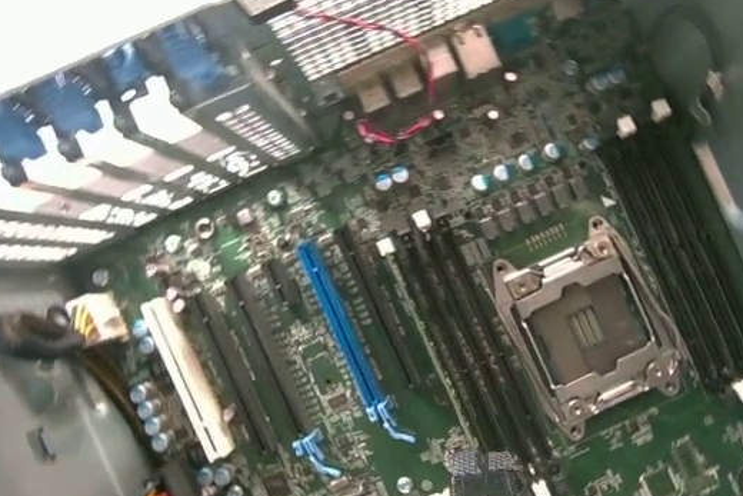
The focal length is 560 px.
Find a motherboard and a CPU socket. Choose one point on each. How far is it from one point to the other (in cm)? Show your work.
Motherboard: pixel (513, 282), depth: about 29.5 cm
CPU socket: pixel (586, 322), depth: about 30.1 cm
Offset in the image plane: about 4.5 cm
Depth offset = 30.1 - 29.5 = 0.6 cm
Total distance = sqrt(offset in the image plane^2 + depth offset^2) = sqrt(4.5^2 + 0.6^2) = 4.5 cm
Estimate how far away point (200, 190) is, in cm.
28.2
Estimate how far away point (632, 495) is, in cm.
30.0
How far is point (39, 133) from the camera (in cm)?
18.3
